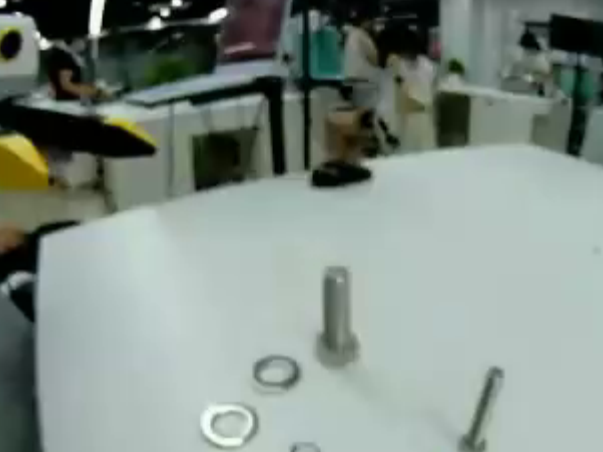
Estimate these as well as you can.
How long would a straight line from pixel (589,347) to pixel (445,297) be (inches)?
Looks like 5.4 inches.

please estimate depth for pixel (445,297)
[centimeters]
The depth is 35.9 centimeters.

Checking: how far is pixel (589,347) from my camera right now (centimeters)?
Roughly 27.4 centimeters.

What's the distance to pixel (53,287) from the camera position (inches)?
Roughly 16.1 inches.

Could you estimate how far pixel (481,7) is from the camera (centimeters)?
479.3 centimeters or so.

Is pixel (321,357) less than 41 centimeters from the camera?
Yep.

